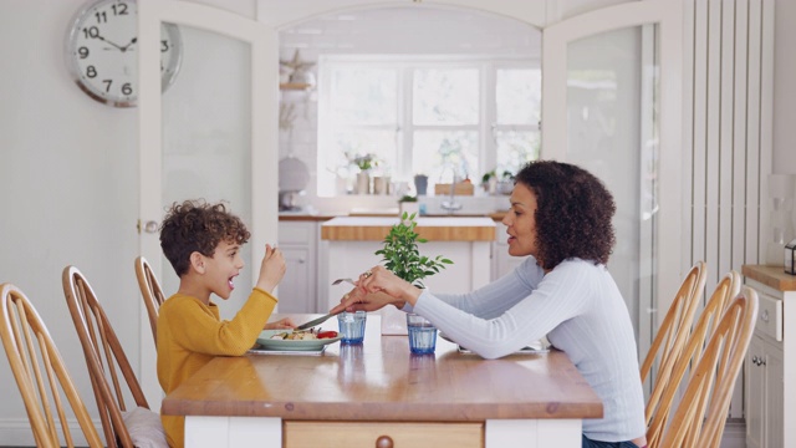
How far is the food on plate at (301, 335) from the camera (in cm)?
256.1
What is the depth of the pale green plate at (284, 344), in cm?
245.7
